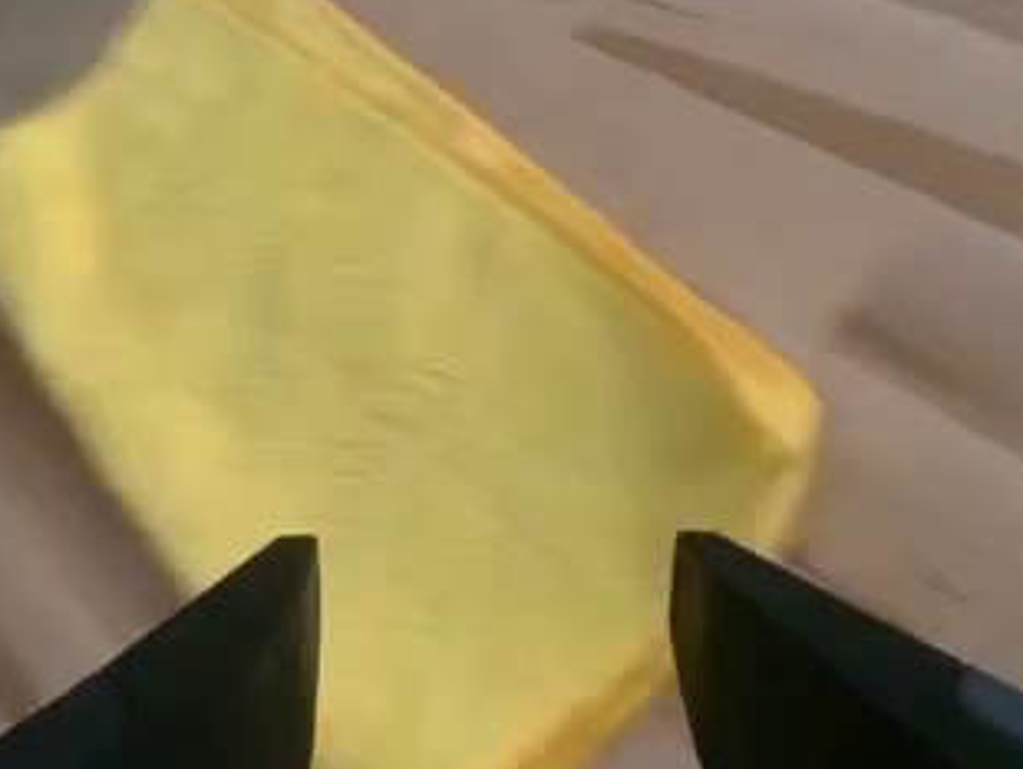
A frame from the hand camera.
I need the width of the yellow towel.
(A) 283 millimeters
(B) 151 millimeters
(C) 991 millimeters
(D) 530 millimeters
B
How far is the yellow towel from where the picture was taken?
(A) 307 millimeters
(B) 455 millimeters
A
